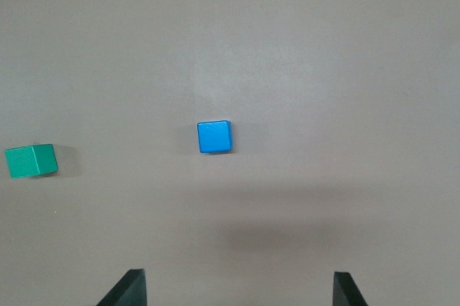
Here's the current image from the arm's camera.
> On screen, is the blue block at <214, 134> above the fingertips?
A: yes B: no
A
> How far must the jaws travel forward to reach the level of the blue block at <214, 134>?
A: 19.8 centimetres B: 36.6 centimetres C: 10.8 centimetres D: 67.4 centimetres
B
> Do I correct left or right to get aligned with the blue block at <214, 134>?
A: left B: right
A
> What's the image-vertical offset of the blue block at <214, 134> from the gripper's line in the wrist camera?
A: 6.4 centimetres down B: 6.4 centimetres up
B
